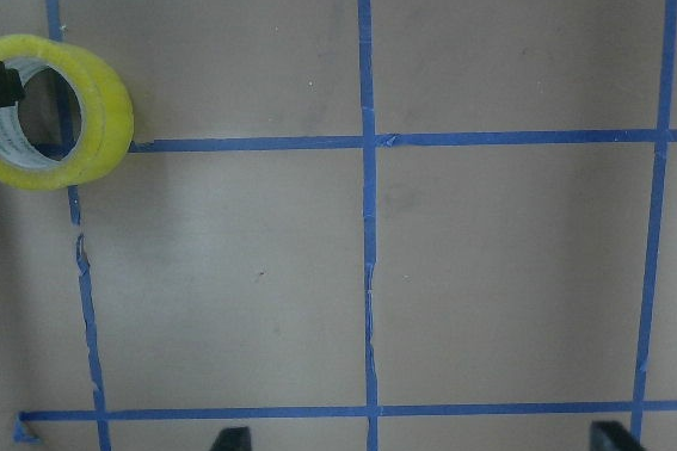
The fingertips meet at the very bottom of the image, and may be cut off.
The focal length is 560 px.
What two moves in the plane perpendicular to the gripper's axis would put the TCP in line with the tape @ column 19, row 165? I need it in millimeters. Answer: Left by 280 mm and up by 82 mm.
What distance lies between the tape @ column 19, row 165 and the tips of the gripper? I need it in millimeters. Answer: 394 mm.
